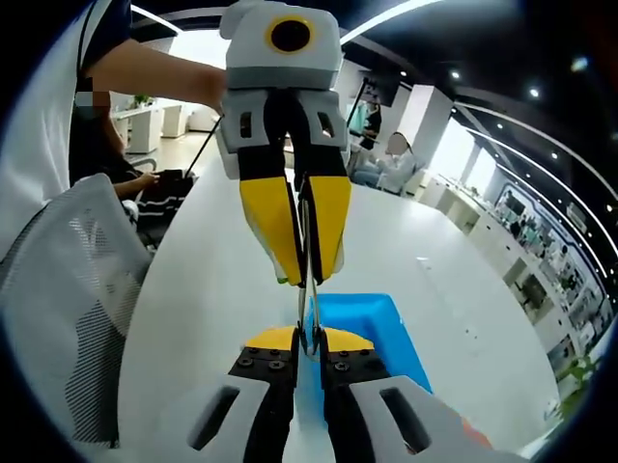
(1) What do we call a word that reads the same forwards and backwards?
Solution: It is called a palindrome.
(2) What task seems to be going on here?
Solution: Passing a thin metal object between grippers
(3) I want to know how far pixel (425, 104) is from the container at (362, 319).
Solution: 171.0 inches
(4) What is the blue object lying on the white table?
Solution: It is a shallow blue tray or bin.
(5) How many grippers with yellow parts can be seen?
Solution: There are two grippers with yellow parts.
